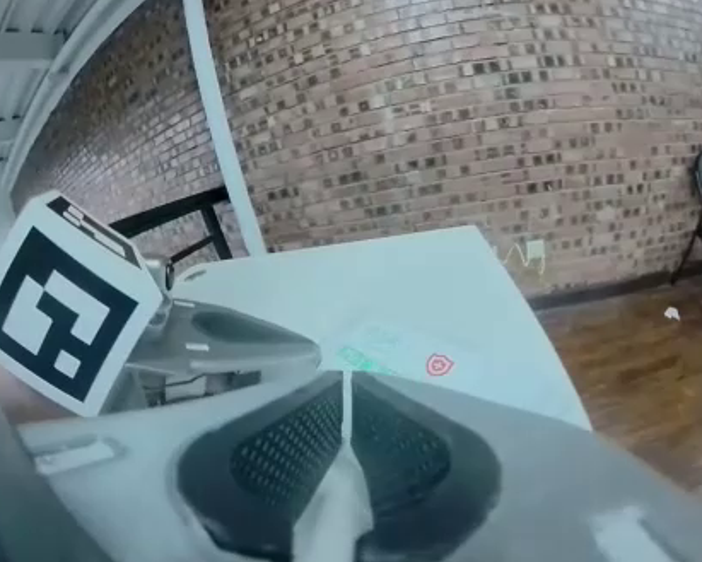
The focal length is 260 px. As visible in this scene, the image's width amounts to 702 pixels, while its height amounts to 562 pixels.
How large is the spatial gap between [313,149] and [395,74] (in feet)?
1.614

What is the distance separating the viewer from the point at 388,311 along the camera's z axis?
0.342 m

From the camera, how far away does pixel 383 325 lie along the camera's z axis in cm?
31.7

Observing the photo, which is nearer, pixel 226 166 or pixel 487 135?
pixel 487 135

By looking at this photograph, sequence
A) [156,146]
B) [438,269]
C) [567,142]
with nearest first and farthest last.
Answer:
1. [438,269]
2. [567,142]
3. [156,146]

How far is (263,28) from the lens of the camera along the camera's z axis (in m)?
0.823

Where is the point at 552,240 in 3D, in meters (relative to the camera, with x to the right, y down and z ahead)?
(0.959, -0.165, 1.049)

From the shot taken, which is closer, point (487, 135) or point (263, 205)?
point (487, 135)

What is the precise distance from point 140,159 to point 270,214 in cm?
106.4

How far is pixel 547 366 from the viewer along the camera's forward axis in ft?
0.678

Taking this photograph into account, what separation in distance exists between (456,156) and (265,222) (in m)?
1.009

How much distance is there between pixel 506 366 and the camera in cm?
21.9

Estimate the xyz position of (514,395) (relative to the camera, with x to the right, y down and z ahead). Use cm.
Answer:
(13.5, 9.8, 19.2)

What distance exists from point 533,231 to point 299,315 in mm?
1171

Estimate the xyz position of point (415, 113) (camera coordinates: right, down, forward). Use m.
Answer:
(0.276, -0.686, 0.921)

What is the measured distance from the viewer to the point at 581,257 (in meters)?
1.050

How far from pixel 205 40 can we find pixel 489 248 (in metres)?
1.416

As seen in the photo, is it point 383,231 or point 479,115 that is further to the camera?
point 383,231

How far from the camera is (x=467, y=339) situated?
0.262m

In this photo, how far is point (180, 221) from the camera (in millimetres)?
1473

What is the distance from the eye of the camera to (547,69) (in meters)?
0.697

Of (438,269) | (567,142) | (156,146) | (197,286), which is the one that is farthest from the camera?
(156,146)

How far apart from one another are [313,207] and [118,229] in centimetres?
84.2
